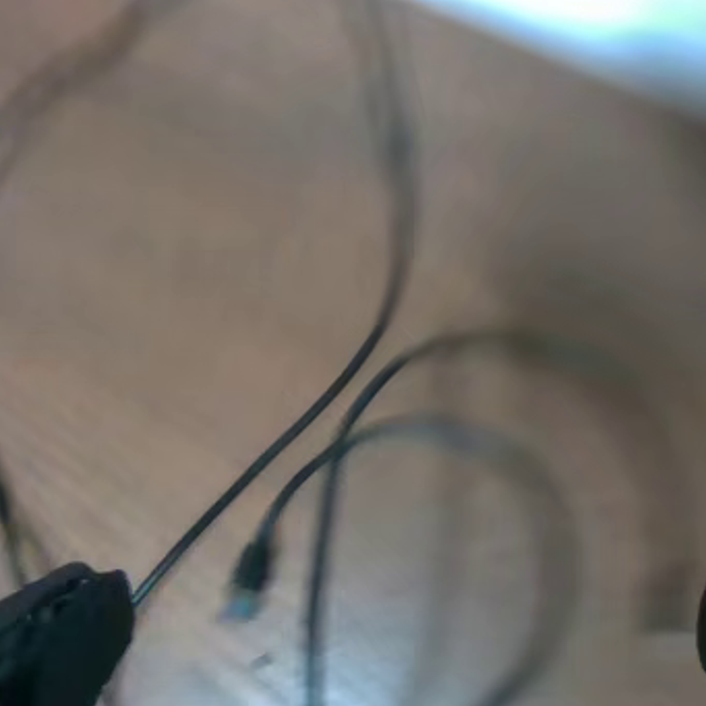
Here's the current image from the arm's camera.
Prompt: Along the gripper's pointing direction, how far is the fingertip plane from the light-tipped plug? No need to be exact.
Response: 6 inches.

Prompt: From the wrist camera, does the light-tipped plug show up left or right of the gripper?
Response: Left.

